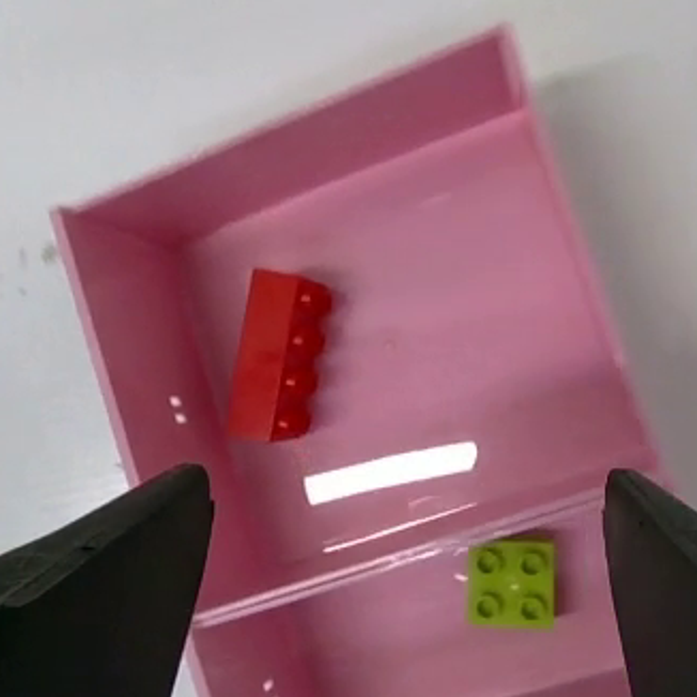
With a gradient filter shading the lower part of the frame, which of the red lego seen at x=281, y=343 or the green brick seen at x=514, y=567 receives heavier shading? The green brick.
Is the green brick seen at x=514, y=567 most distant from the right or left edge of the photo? Left.
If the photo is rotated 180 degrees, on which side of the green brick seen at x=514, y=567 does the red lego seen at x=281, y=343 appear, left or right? Right.
